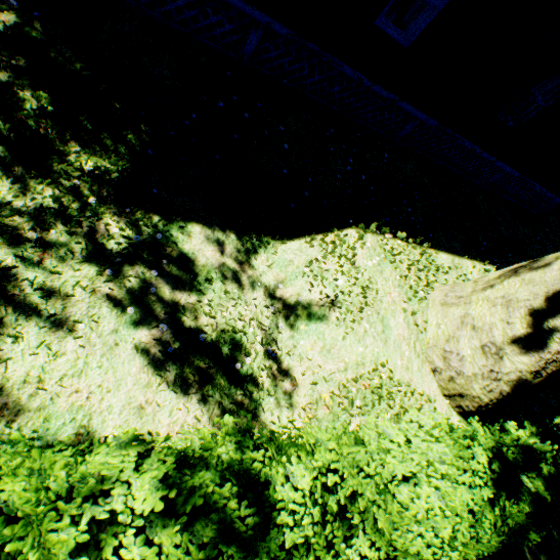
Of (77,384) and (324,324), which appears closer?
(77,384)

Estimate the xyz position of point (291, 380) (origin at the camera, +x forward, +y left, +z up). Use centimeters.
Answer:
(462, -15, -143)

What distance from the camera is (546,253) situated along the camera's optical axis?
13916 millimetres

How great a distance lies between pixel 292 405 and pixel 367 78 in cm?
748

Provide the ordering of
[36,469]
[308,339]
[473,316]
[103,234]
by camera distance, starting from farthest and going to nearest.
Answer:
[473,316]
[308,339]
[103,234]
[36,469]

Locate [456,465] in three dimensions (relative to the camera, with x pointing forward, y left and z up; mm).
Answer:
(3401, -1799, -1906)

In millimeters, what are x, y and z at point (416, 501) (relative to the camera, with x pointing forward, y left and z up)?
(2813, -1159, -1896)

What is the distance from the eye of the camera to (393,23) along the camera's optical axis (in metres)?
10.3

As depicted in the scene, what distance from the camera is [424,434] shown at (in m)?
3.37

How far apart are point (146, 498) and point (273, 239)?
4.40 meters

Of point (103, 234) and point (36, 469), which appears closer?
point (36, 469)

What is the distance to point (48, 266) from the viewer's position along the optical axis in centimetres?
351

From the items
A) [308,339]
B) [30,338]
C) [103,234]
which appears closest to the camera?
[30,338]

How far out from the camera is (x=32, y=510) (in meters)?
1.50

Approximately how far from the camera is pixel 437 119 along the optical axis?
9.31 m

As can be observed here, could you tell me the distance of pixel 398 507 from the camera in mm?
2878

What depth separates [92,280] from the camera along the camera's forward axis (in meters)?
3.71

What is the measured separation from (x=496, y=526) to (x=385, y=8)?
852 cm

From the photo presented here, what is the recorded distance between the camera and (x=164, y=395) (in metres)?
3.65

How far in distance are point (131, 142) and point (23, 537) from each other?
4657 mm

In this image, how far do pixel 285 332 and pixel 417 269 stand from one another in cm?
348

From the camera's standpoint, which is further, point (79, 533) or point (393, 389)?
point (393, 389)

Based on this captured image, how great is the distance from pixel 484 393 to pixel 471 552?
2.89 meters
